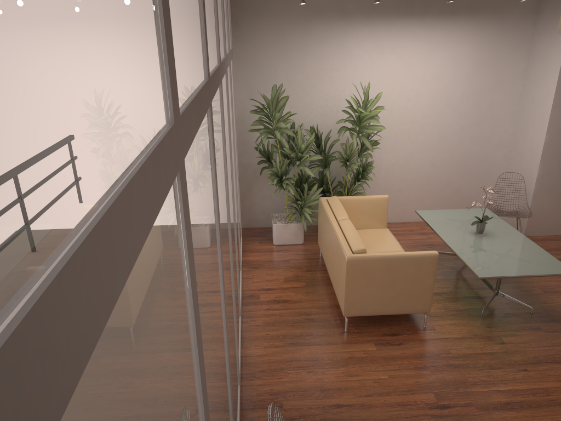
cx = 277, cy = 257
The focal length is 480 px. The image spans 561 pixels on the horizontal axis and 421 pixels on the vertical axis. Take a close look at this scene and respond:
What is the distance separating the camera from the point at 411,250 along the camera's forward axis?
253 inches

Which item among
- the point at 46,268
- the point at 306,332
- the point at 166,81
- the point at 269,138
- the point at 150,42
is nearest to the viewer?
the point at 46,268

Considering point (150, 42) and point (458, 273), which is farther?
point (458, 273)

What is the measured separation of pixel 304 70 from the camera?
20.9ft

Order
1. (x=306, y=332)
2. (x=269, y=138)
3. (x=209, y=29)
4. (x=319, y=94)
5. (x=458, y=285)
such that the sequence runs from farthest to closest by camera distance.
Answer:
(x=319, y=94)
(x=269, y=138)
(x=458, y=285)
(x=306, y=332)
(x=209, y=29)

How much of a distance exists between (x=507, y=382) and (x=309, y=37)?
4678 mm

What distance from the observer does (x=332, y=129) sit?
264 inches

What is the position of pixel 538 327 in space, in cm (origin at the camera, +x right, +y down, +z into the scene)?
(255, 68, 473)

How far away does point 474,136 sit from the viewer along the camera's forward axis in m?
6.87

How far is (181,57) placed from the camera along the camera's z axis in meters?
1.19

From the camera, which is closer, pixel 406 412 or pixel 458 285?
pixel 406 412

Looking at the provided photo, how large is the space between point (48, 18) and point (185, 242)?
0.73 meters

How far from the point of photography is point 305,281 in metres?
5.67

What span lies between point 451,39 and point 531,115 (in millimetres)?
1485

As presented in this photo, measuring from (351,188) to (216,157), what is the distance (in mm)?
4488

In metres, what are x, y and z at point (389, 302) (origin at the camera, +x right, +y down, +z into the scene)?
(1.07, 0.43, 4.60)

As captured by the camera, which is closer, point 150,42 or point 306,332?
point 150,42

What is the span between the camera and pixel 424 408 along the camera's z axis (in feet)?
12.3

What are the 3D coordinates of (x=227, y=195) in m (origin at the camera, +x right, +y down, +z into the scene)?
(-0.32, -0.40, 3.15)

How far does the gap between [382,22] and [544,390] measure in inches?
186

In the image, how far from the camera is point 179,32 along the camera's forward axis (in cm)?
118

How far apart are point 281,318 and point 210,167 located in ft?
10.5

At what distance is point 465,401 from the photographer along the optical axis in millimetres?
3802
